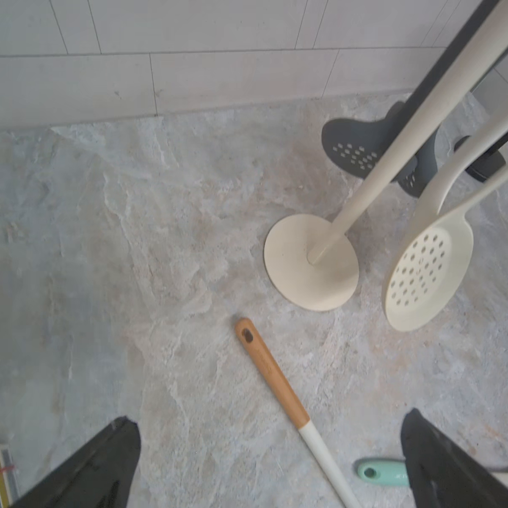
> Is the gripper currently to the right of the wooden handle at (247, 334), so that it must move left?
yep
> 30 cm forward along the gripper axis — would that still leave it short of the wooden handle at (247, 334)?
nope
